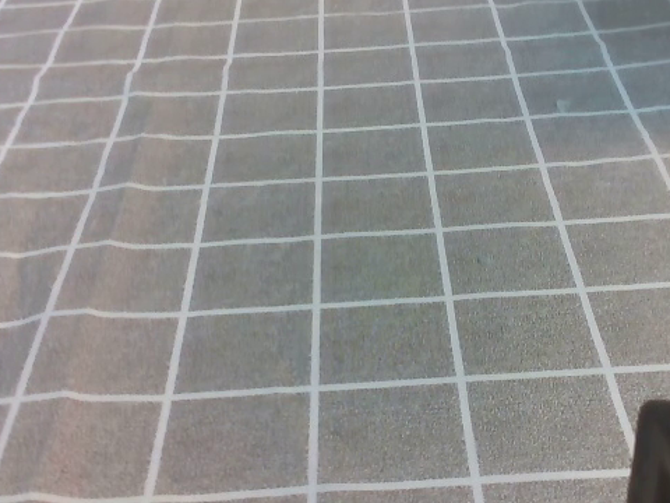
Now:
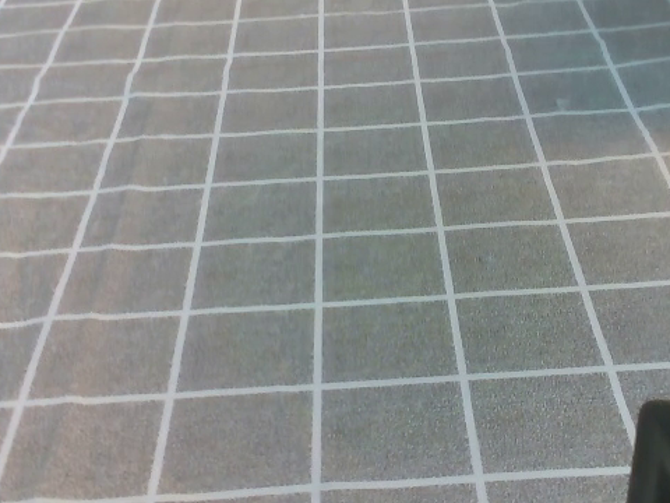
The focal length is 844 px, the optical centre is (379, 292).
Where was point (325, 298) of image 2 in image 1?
[323, 299]
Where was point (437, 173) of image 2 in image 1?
[436, 175]
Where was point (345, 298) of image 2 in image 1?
[343, 299]
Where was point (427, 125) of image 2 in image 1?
[427, 126]
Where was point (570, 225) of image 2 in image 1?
[568, 227]
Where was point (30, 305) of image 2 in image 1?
[28, 304]
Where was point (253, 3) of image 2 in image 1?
[253, 4]
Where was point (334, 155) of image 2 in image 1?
[333, 156]
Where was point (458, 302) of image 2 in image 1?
[456, 303]
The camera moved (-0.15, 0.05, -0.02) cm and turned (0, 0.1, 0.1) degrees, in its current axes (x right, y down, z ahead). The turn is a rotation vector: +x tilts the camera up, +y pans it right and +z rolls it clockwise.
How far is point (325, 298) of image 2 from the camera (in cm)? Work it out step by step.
Same point in image 1: (323, 299)
Lens distortion: small
Corrected for the turn = (323, 299) rotated by (0, -0.1, -0.1) degrees = (322, 299)
Disparity in x = 322 - 325 = -3 px, too small to triangulate
Depth: about 31.4 cm
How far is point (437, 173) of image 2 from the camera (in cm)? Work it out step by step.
Same point in image 1: (436, 175)
Lens distortion: small
Corrected for the turn = (436, 175) rotated by (0, -0.1, -0.1) degrees = (434, 175)
Disparity in x = 434 - 437 = -3 px, too small to triangulate
Depth: about 36.7 cm
